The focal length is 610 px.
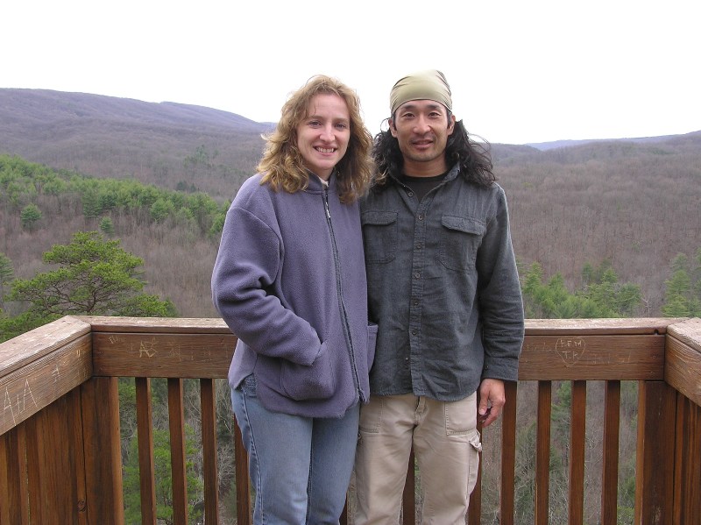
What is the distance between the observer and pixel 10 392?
124cm

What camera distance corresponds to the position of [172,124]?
69312 mm

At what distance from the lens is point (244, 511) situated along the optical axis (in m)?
1.66

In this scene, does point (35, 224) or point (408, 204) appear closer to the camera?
point (408, 204)

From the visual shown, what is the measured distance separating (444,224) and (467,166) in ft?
0.61

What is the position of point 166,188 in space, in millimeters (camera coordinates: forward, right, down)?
(39281, -11974, -4778)

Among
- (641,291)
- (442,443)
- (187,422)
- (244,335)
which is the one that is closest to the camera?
(244,335)

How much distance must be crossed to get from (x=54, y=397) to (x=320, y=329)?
66 cm

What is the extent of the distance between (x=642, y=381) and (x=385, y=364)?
2.23ft

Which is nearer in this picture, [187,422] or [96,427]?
[96,427]

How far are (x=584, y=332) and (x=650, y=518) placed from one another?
522mm

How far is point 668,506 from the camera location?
1.56 meters

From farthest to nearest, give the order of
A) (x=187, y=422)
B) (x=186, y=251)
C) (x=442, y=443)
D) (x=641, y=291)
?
(x=186, y=251)
(x=641, y=291)
(x=187, y=422)
(x=442, y=443)

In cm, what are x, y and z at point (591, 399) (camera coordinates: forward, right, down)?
(1891, 754, 427)

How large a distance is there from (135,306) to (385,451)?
11530mm

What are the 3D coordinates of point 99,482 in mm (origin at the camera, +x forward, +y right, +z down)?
(1646, -683, 598)

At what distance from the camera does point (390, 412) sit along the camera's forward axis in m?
1.52

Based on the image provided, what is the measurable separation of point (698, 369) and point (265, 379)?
959 mm

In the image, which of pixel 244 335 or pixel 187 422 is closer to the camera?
pixel 244 335

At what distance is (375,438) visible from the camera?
1.51 metres

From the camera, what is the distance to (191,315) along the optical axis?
20641 millimetres

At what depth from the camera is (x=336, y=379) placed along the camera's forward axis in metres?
1.34

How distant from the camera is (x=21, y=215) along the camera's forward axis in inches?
1102
